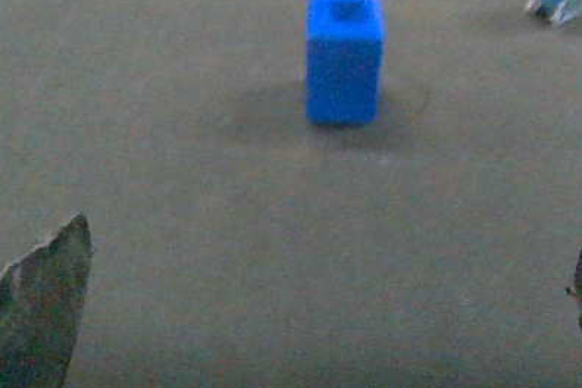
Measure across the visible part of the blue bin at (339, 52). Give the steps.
Real span ≈ 4.4 cm
Opposite edges: (306, 52), (381, 52)
Apparent span = 381 - 306 = 75 px
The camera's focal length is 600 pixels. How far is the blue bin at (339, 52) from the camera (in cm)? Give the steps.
Depth = focal length · real span / apparent span = 600 · 4.4 / 75 = 35.2 cm
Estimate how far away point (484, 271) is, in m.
0.308
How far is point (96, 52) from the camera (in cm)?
45.6
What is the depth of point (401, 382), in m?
0.271
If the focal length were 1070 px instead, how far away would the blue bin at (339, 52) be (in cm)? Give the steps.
Depth = focal length · real span / apparent span = 1070 · 4.4 / 75 = 62.8 cm
